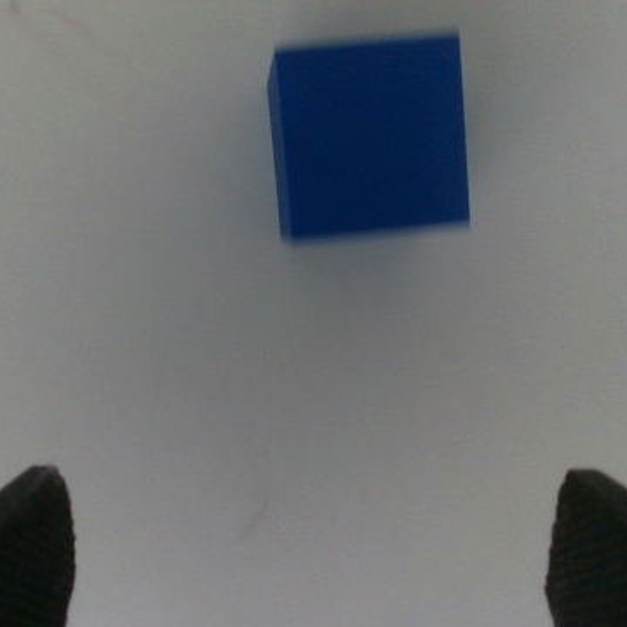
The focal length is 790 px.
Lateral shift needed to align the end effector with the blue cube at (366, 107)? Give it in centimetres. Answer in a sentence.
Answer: To line the gripper up with the blue cube at (366, 107), it needs to move 1.8 centimetres to the right.
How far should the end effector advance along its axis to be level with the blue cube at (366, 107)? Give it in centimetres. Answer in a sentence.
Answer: Along the tool axis, the blue cube at (366, 107) sits beyond the tool tip by 11.9 centimetres.
